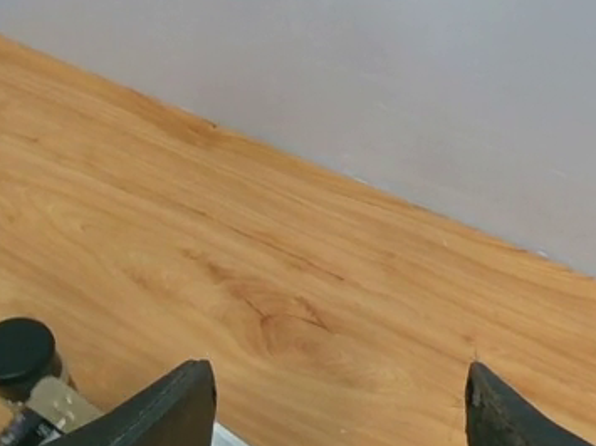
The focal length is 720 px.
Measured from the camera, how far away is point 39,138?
0.644 meters

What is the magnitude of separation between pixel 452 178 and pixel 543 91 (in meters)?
0.110

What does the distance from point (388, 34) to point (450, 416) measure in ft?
0.847

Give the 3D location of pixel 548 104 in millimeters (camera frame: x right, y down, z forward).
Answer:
(161, -76, 458)

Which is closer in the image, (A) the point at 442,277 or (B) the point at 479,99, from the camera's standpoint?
(B) the point at 479,99

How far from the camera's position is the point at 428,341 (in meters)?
0.499

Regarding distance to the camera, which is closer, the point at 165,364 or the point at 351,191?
the point at 165,364

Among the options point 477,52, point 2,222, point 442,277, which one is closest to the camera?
point 477,52

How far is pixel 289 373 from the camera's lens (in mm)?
486

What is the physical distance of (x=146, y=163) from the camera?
0.622 m

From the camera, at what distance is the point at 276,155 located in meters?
0.625

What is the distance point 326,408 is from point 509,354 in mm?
135

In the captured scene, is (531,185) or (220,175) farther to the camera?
(220,175)

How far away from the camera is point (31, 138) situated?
0.644 m

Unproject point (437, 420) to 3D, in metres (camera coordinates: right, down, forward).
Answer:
(0.092, 0.130, 0.460)

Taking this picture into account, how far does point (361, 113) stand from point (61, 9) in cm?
29.5

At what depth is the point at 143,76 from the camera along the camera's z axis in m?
0.664

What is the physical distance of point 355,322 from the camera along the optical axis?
511 millimetres

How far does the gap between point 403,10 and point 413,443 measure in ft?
0.914

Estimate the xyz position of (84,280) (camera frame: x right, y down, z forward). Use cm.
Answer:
(-15.4, 4.3, 54.2)

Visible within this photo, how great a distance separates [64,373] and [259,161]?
0.884ft

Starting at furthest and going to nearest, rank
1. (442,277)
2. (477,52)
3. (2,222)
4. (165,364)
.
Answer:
(2,222)
(442,277)
(165,364)
(477,52)

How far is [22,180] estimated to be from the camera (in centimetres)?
61.2
